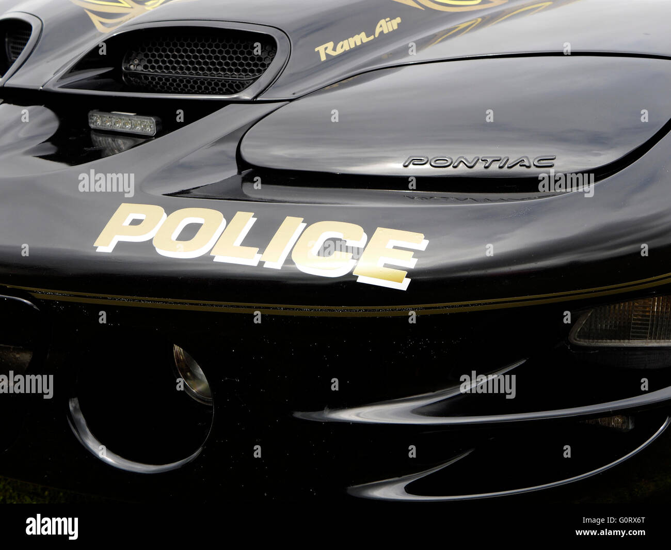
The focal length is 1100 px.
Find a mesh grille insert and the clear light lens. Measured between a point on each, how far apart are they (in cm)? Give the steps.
Mesh grille insert: at (198, 61), depth ≈ 142.3 cm
Clear light lens: at (124, 122), depth ≈ 138.0 cm
Difference in the image plane ≈ 12.2 cm
Depth difference = 142.3 - 138.0 = 4.3 cm
Straight-line distance = √(difference in the image plane² + depth difference²) = √(12.2² + 4.3²) = 12.9 cm
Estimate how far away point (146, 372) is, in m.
1.29
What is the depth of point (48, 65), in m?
1.50
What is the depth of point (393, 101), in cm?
125.2
